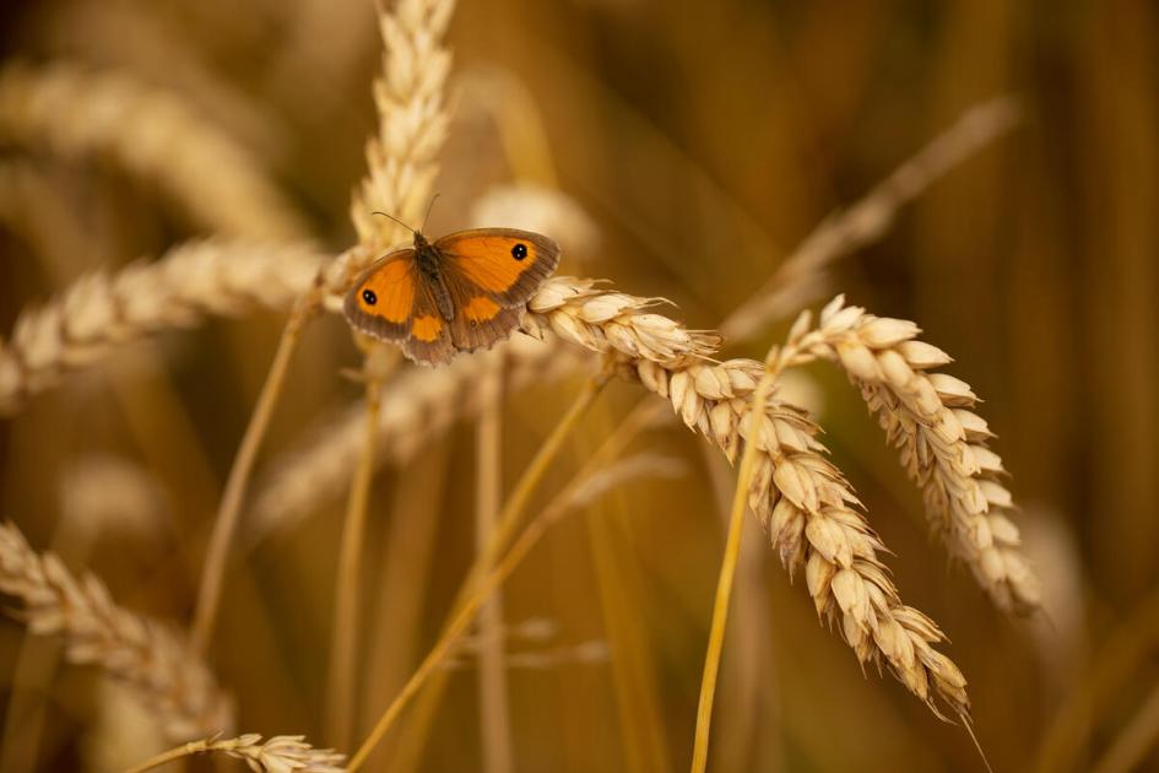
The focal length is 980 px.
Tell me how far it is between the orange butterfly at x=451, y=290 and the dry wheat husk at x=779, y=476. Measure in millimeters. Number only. 74
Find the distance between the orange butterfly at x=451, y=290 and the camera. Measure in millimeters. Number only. 181
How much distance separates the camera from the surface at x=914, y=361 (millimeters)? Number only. 128
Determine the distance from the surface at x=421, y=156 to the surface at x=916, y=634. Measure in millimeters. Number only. 107
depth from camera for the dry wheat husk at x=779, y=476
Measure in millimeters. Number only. 137
